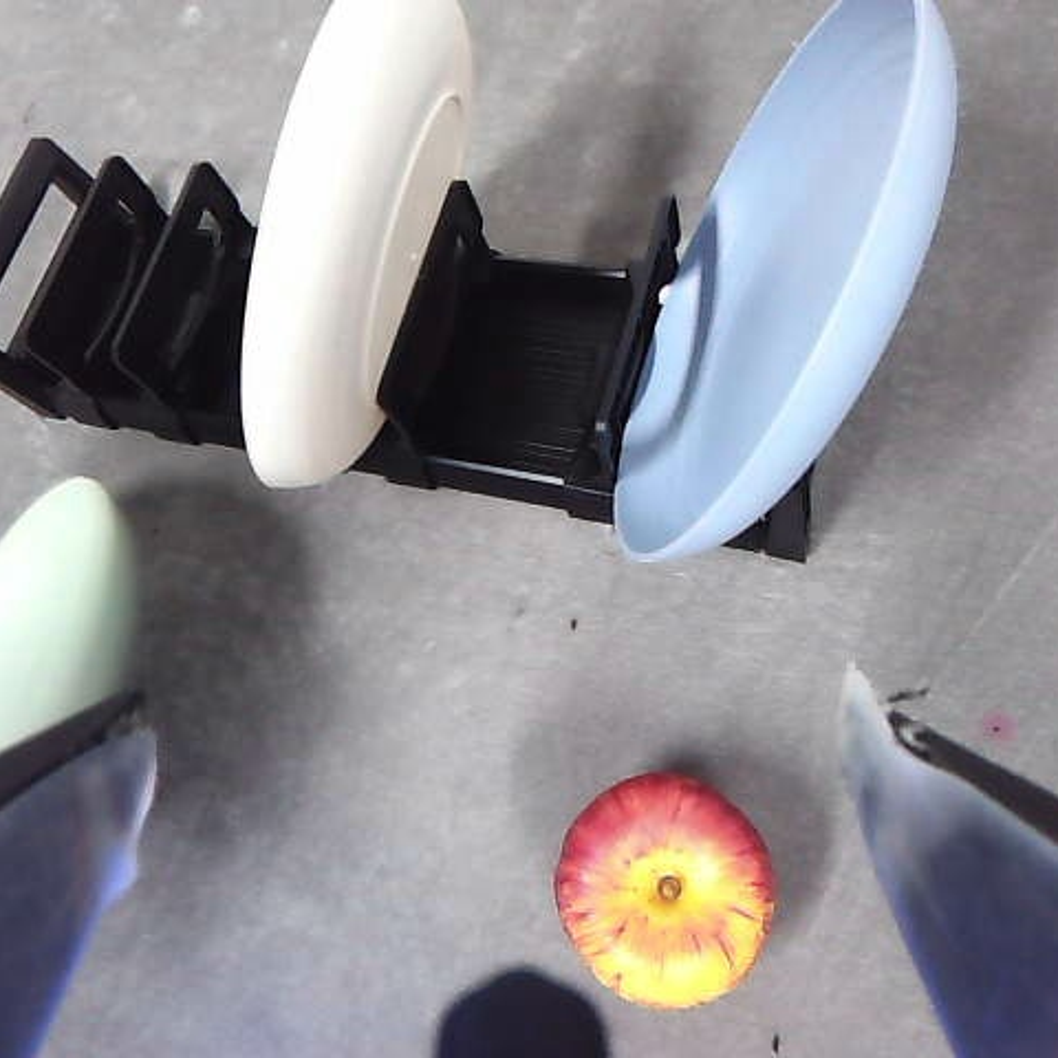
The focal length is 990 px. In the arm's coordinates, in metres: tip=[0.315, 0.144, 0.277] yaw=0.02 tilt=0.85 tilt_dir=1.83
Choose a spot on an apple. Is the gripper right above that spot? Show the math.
Apple: at (666, 889)
Where the gripper would land: (667, 881)
Gap right in the image ~ -0.001 m
Gap up in the image ~ -0.002 m
Image right, in the arm's axes = (cos(yaw), sin(yaw)) = (cos(0.02), sin(0.02)) = (1.000, 0.020)
Image up, in the arm's axes = (-sin(yaw), cos(yaw)) = (-0.020, 1.000)
Move = gap right * image right + gap up * image up = -0.001 * (1.000, 0.020) + (-0.002) * (-0.020, 1.000) = (-0.001, -0.002) m
Goal = tip + move = (0.315, 0.144) + (-0.001, -0.002) = (0.314, 0.142) m
Length of the move = sqrt((-0.001)**2 + (-0.002)**2) = 0.002 m
Lined up (within 0.02 m)? 0.002 < 0.02, so yes
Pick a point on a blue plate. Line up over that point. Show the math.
Blue plate: at (787, 289)
Where the gripper would land: (667, 881)
Gap right in the image ~ 0.057 m
Gap up in the image ~ 0.199 m
Image right, in the arm's axes = (cos(yaw), sin(yaw)) = (cos(0.02), sin(0.02)) = (1.000, 0.020)
Image up, in the arm's axes = (-sin(yaw), cos(yaw)) = (-0.020, 1.000)
Move = gap right * image right + gap up * image up = 0.057 * (1.000, 0.020) + 0.199 * (-0.020, 1.000) = (0.053, 0.200) m
Goal = tip + move = (0.315, 0.144) + (0.053, 0.200) = (0.368, 0.344) m
Length of the move = sqrt(0.053**2 + 0.200**2) = 0.207 m
Lined up to begin with (within 0.02 m)? 0.207 >= 0.02, so no
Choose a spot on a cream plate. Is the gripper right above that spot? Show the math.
Cream plate: at (353, 232)
Where the gripper would land: (667, 881)
Gap right in the image ~ -0.071 m
Gap up in the image ~ 0.171 m
Image right, in the arm's axes = (cos(yaw), sin(yaw)) = (cos(0.02), sin(0.02)) = (1.000, 0.020)
Image up, in the arm's axes = (-sin(yaw), cos(yaw)) = (-0.020, 1.000)
Move = gap right * image right + gap up * image up = -0.071 * (1.000, 0.020) + 0.171 * (-0.020, 1.000) = (-0.074, 0.170) m
Goal = tip + move = (0.315, 0.144) + (-0.074, 0.170) = (0.241, 0.314) m
Length of the move = sqrt((-0.074)**2 + 0.170**2) = 0.185 m
Lined up (within 0.02 m)? 0.185 >= 0.02, so no
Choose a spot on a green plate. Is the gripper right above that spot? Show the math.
Green plate: at (16, 640)
Where the gripper would land: (667, 881)
Gap right in the image ~ -0.256 m
Gap up in the image ~ 0.097 m
Image right, in the arm's axes = (cos(yaw), sin(yaw)) = (cos(0.02), sin(0.02)) = (1.000, 0.020)
Image up, in the arm's axes = (-sin(yaw), cos(yaw)) = (-0.020, 1.000)
Move = gap right * image right + gap up * image up = -0.256 * (1.000, 0.020) + 0.097 * (-0.020, 1.000) = (-0.258, 0.092) m
Goal = tip + move = (0.315, 0.144) + (-0.258, 0.092) = (0.057, 0.236) m
Length of the move = sqrt((-0.258)**2 + 0.092**2) = 0.274 m
Lined up (within 0.02 m)? 0.274 >= 0.02, so no
